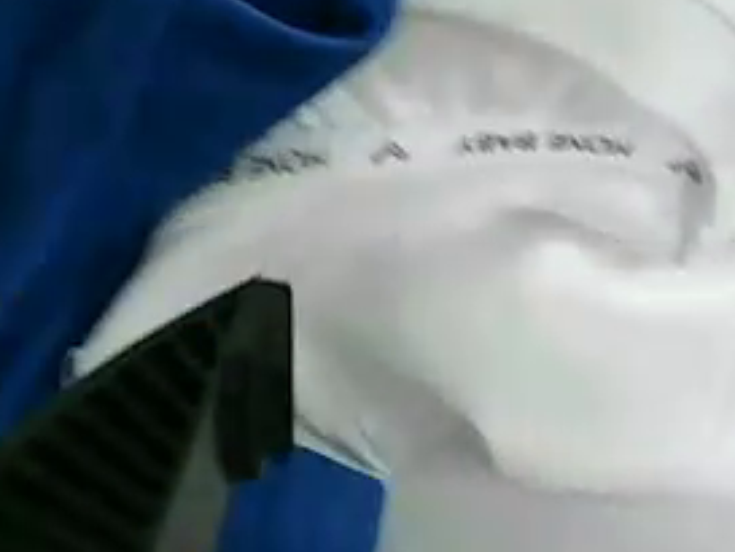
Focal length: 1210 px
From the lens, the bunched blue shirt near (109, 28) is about 21 cm away.
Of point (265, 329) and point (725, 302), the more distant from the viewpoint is point (725, 302).
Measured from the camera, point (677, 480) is 21 cm away.
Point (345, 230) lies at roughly 20 cm from the camera.
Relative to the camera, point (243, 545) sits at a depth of 22 cm.
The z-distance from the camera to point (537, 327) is 20 cm.
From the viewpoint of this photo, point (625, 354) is 21 cm away.
